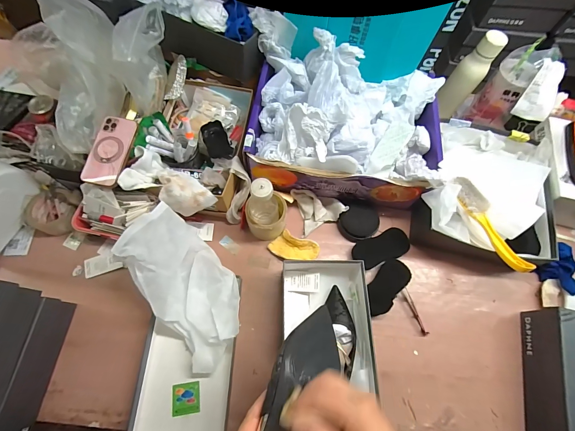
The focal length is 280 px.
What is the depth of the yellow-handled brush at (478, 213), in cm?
57.0
